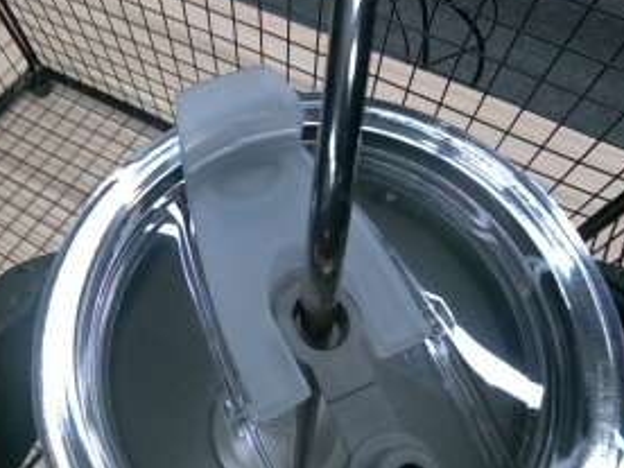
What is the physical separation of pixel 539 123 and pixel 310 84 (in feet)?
0.476

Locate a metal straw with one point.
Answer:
(344, 136)

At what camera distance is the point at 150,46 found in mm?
327

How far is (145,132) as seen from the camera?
0.974ft

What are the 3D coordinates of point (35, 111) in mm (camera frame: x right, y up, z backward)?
(-177, 78, -299)

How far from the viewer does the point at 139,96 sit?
306 mm

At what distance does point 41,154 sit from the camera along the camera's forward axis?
285 millimetres

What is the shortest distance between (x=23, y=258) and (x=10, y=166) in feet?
0.213

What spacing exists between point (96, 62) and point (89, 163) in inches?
3.19

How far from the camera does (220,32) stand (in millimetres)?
337

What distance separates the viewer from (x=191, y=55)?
0.325 m

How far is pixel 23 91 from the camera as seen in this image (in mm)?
305

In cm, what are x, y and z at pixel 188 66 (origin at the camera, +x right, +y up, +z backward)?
(-8.3, 11.2, -32.2)

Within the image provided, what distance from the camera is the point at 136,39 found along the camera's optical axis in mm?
330

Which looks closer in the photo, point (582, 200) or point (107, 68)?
point (582, 200)

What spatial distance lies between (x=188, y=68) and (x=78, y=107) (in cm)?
7.6

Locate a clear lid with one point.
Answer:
[333, 306]
